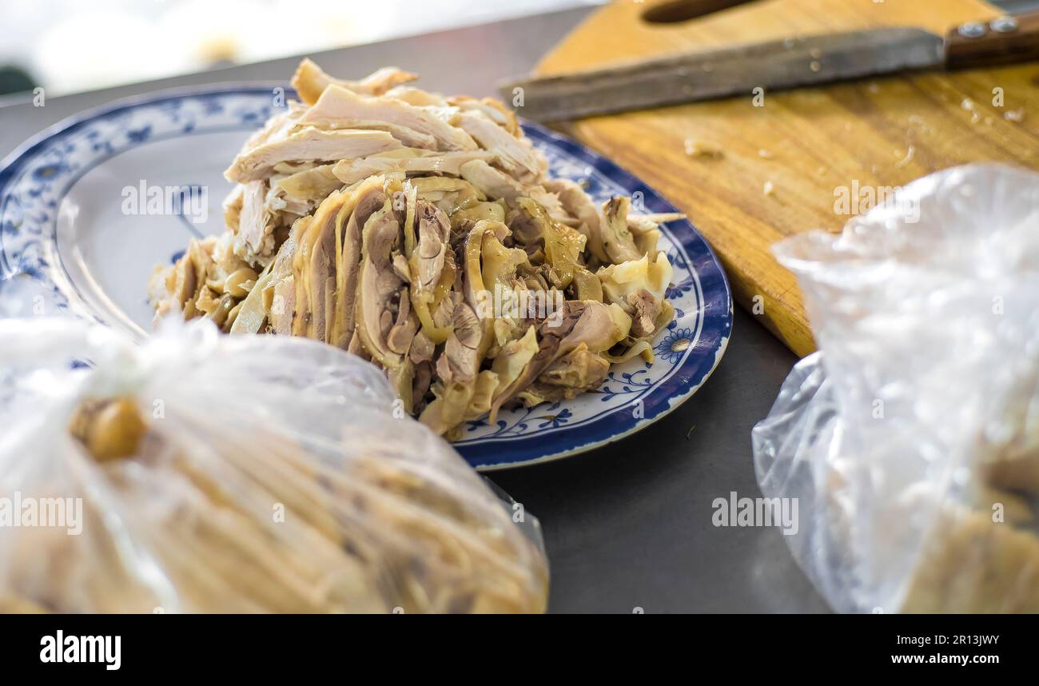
Q: At what distance from the camera does the chicken slice located at (308,149) appear?
a) 136 cm
b) 63 cm
A: b) 63 cm
Q: Can you estimate how far the chicken slice located at (308,149) is from the pile of shredded chicken located at (424,250)?
a) 4 cm
b) 2 cm
c) 7 cm
A: c) 7 cm
Q: What's the range from the camera to point (423,552)?
a) 51 cm
b) 32 cm
c) 81 cm
A: a) 51 cm
Q: What distance separates the pile of shredded chicken located at (424,250) from the camera?
a) 60 cm
b) 101 cm
A: a) 60 cm
Q: please estimate depth for point (491,333)
a) 127 cm
b) 60 cm
A: b) 60 cm
Q: distance from point (423,552) to point (491,333)?
a) 7 cm
b) 4 cm
c) 2 cm
d) 12 cm
A: d) 12 cm
Q: What depth would a depth sensor at the camera report for point (711,423)?
a) 63 cm
b) 116 cm
A: a) 63 cm
